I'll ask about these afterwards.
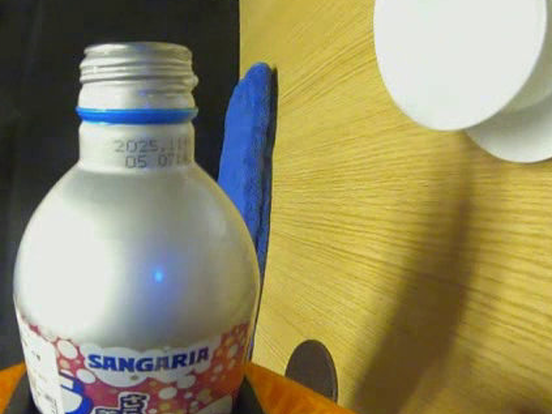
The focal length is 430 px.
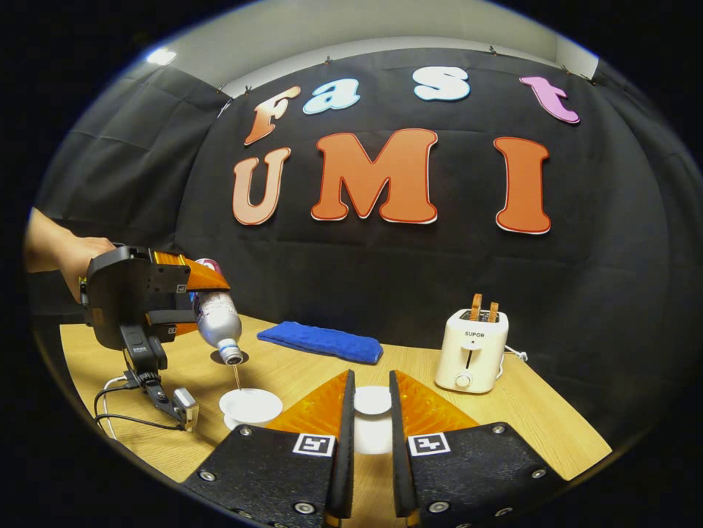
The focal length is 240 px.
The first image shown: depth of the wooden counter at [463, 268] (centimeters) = 18.2
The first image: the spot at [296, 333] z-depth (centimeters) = 32.6
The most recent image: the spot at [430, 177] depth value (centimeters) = 53.3
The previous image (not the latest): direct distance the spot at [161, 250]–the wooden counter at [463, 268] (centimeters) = 15.1
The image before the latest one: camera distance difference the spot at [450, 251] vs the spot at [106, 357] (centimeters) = 11.2
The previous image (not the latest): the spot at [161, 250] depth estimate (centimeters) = 8.5
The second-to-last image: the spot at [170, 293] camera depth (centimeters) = 8.4
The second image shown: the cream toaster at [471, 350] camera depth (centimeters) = 33.7
